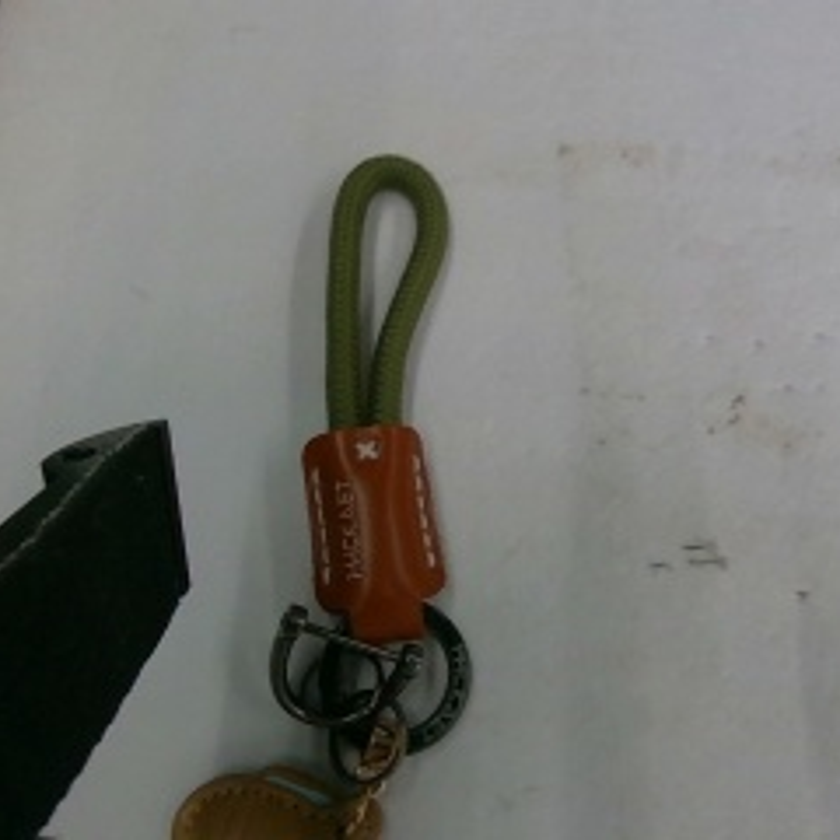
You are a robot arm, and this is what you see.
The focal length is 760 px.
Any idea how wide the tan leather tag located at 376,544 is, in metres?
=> 0.023 metres
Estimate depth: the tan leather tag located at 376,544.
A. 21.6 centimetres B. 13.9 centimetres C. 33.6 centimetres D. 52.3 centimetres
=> B. 13.9 centimetres
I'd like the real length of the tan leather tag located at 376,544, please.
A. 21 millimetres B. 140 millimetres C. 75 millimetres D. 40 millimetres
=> D. 40 millimetres
